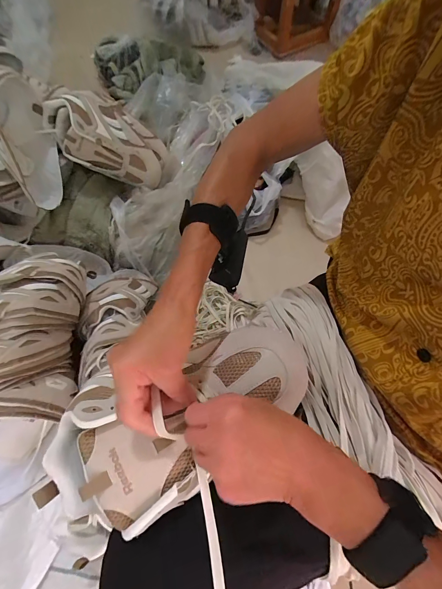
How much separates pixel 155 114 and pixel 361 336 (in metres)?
0.874

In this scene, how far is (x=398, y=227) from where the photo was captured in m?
0.241

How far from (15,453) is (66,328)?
0.974 feet

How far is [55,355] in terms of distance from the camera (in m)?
0.538

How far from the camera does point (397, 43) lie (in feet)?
0.633

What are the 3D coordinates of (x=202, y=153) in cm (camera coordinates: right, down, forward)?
(-5.0, -36.9, 71.8)

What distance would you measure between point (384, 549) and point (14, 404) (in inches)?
22.35

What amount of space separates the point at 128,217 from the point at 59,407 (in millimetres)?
446

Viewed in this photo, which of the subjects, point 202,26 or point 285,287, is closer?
point 285,287

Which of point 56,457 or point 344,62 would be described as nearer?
point 344,62

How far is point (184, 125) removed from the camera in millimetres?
785

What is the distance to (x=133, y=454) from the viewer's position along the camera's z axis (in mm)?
239

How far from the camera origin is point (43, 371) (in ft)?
1.746

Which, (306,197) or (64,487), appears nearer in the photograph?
(64,487)

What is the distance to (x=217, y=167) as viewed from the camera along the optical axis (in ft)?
0.936

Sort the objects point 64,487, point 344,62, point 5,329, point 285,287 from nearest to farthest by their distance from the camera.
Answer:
point 344,62, point 64,487, point 5,329, point 285,287

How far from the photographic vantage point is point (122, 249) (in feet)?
2.373

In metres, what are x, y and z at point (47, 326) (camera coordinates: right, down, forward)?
(-0.328, 0.061, 0.519)

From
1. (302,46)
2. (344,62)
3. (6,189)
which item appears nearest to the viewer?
(344,62)

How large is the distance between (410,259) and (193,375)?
232 mm

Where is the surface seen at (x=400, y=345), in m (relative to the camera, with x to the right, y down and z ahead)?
(0.178, 0.050, 0.272)

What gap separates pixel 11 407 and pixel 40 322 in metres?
0.155

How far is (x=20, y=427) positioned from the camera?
58.8 cm
